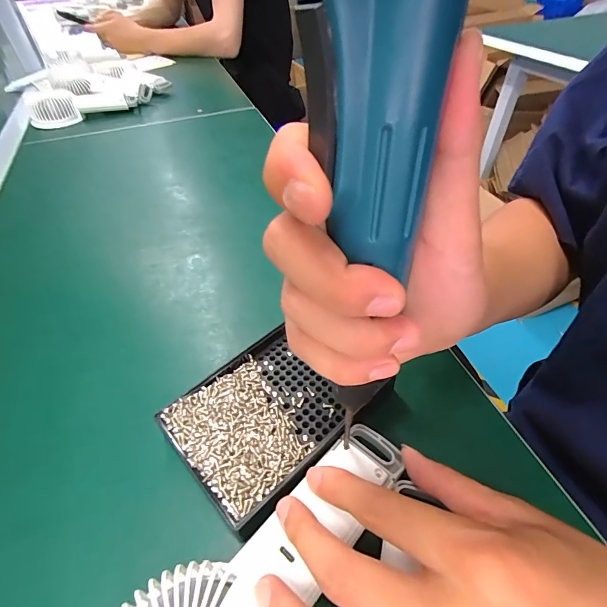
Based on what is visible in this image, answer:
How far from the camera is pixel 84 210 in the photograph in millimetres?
447

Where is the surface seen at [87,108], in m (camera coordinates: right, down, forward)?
(-0.375, -0.339, 0.629)

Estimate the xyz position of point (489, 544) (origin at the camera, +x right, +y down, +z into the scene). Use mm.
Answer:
(65, 85, 127)

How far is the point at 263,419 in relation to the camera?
0.230 meters

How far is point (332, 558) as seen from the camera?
0.140m

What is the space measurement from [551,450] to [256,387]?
0.763 ft

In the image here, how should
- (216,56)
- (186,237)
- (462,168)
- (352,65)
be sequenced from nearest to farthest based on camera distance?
(352,65)
(462,168)
(186,237)
(216,56)

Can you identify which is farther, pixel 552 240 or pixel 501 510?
pixel 552 240

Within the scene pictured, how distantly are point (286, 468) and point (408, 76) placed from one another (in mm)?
196

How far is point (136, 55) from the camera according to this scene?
0.926m

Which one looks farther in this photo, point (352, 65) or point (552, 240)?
point (552, 240)

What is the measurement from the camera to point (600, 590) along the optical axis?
123 millimetres

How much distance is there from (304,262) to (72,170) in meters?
0.528

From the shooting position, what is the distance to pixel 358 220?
0.114m

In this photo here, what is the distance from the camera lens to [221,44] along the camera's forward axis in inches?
34.84

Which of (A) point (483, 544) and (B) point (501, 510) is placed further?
(B) point (501, 510)

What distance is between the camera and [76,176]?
49.4cm

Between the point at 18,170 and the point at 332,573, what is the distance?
612 mm

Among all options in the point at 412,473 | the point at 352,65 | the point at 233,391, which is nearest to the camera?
the point at 352,65

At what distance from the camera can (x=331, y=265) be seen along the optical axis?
0.381ft

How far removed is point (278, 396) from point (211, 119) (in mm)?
570

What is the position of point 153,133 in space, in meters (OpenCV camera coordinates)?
(-0.247, -0.280, 0.597)

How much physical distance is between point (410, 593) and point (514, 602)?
0.033 metres
